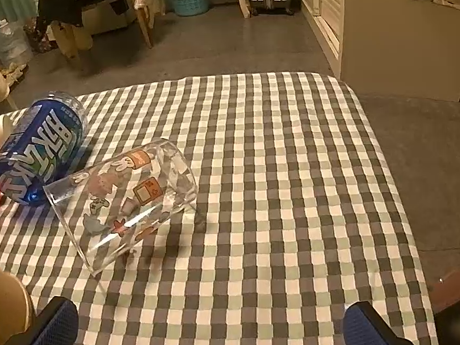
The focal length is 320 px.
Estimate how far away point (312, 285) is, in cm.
19.6
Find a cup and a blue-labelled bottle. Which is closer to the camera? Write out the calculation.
Cup: pixel (117, 202), depth ≈ 19.5 cm
Blue-labelled bottle: pixel (35, 155), depth ≈ 24.7 cm
Compare the depths: 19.5 < 24.7
Closer to the camera: cup
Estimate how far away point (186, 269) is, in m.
0.218
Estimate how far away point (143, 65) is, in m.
1.630
